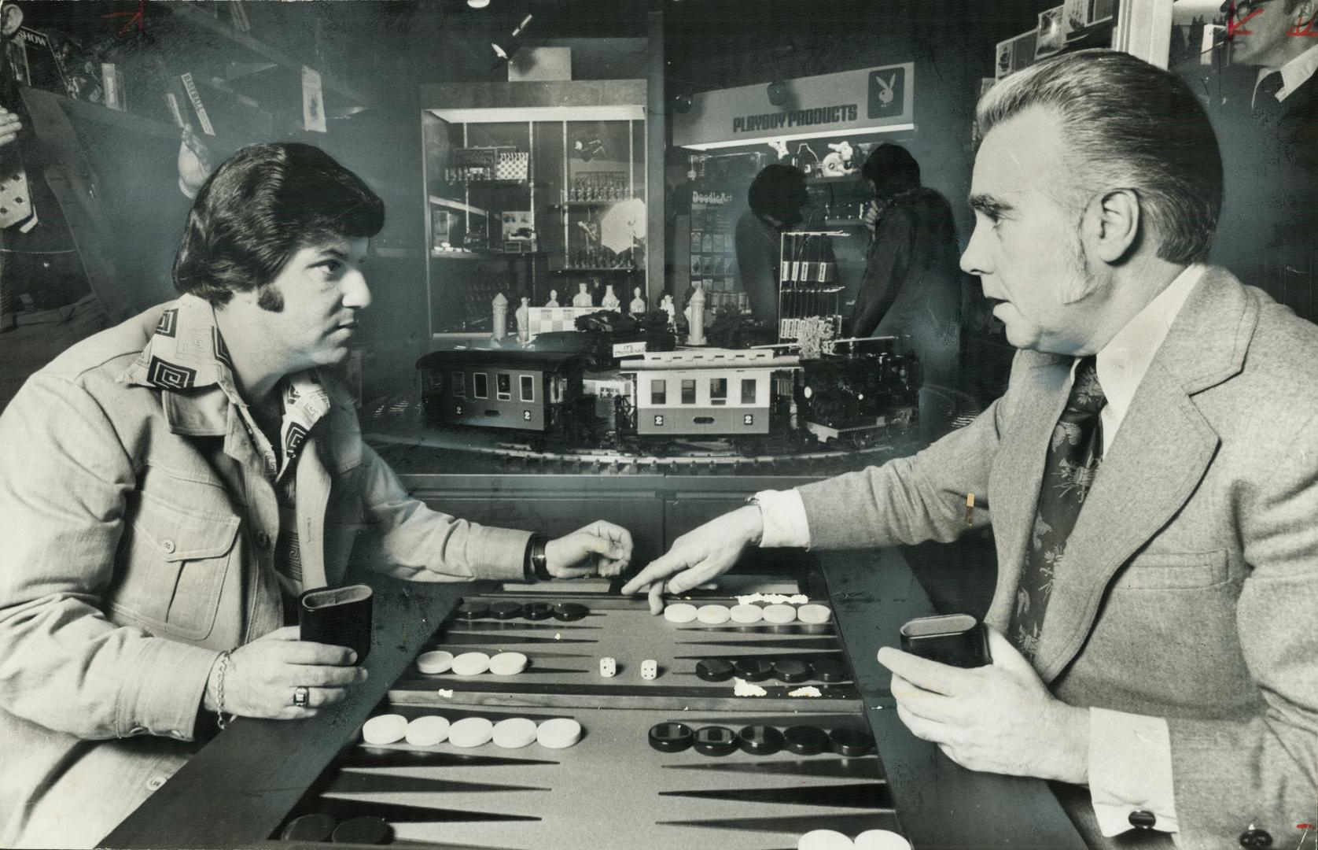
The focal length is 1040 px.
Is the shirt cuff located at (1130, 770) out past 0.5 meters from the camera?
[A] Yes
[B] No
A
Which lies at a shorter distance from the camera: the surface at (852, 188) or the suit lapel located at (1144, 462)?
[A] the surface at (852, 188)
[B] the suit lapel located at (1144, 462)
B
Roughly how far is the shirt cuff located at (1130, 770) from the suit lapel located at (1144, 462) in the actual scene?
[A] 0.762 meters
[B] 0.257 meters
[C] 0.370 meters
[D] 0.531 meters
B
